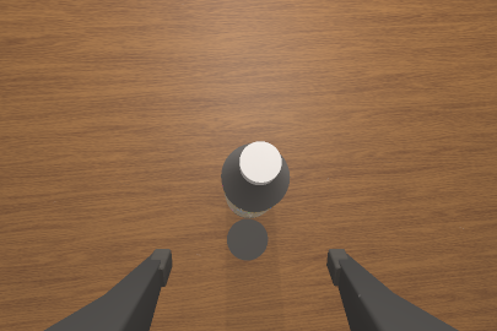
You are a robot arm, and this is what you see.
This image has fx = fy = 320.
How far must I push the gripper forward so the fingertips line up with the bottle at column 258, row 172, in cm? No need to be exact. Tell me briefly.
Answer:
Approx. 9 centimetres.
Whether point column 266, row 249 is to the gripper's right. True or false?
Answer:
true
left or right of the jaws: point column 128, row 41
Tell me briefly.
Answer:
Confirmed: left.
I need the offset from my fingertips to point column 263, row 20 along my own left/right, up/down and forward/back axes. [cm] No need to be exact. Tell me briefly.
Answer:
Estimate: 2 centimetres to the right, 12 centimetres up and 39 centimetres forward.
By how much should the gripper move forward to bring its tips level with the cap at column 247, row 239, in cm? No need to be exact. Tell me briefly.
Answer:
Close to 21 centimetres.
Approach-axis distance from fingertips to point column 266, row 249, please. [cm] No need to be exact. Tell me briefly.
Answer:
22 centimetres more.
